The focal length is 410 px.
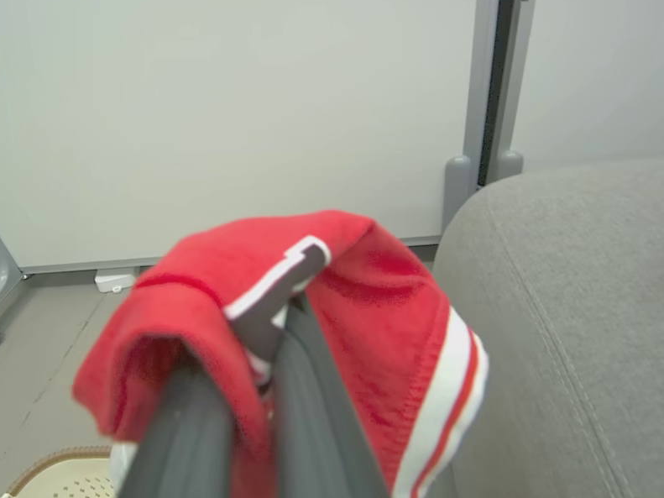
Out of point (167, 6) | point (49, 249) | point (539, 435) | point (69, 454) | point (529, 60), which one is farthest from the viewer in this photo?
point (49, 249)

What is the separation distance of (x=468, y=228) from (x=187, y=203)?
0.513 metres

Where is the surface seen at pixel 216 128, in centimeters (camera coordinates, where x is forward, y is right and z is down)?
(65.8, -19.3, -20.2)

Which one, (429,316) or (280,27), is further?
(280,27)

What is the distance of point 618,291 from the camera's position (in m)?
0.304

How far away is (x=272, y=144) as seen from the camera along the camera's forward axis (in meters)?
0.685

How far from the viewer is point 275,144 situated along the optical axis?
0.685 metres

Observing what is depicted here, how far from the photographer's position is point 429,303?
4.84 inches

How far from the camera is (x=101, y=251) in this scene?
80.9 centimetres

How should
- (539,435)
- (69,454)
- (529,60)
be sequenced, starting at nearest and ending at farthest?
(539,435)
(69,454)
(529,60)

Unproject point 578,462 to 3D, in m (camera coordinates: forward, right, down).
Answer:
(0.247, 0.132, 0.115)

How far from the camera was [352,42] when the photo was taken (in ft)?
1.949

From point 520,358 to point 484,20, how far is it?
49.0cm

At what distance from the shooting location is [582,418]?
0.843ft

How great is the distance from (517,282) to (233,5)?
507 millimetres

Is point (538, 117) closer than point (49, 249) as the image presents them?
Yes

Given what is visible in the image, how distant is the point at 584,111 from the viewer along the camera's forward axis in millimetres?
683

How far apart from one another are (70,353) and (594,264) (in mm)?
819

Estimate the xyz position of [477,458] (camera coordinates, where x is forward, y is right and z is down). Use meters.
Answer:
(0.350, 0.112, 0.164)

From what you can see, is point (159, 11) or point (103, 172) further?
point (103, 172)

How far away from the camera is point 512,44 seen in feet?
2.018

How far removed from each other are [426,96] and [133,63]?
1.507 ft

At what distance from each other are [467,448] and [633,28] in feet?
1.992
